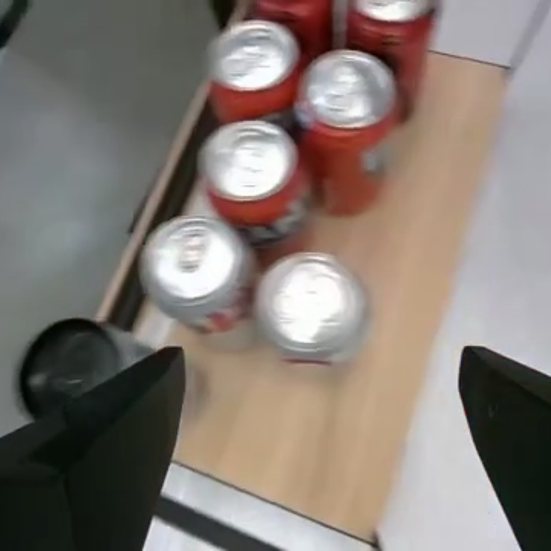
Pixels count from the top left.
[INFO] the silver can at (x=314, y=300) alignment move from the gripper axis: Right: 1.1 centimetres, then down: 4.3 centimetres.
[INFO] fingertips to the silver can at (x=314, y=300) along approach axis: 14.5 centimetres.
